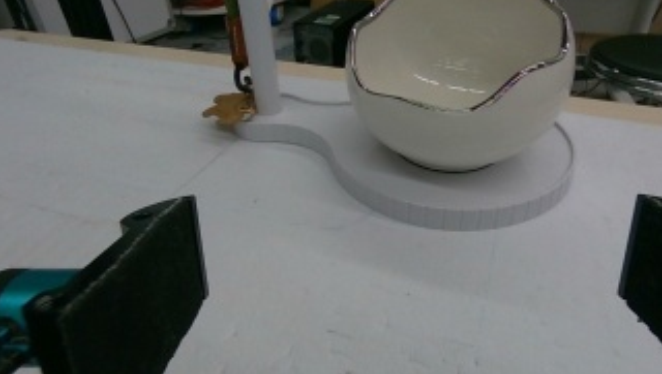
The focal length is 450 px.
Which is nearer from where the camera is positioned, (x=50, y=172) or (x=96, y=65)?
(x=50, y=172)

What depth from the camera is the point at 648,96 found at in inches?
34.25

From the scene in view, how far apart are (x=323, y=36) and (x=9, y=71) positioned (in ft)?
4.012

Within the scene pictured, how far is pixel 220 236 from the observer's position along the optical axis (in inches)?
10.32

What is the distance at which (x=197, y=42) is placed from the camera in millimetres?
2572

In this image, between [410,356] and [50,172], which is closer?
[410,356]

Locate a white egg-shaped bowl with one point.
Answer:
(464,63)

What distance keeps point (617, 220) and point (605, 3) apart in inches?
86.91

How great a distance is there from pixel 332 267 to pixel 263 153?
12.8cm

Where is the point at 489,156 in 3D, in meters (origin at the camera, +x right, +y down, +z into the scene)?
(0.088, -0.017, 0.245)

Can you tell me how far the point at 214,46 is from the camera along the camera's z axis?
8.254ft

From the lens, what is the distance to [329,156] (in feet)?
1.018

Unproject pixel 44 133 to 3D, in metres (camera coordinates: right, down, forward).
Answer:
(-0.231, -0.043, 0.380)

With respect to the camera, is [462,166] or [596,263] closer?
[596,263]

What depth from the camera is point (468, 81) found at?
306 mm

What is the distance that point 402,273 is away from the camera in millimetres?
230

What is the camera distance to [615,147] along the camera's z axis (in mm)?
314

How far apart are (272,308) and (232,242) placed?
5.5 centimetres
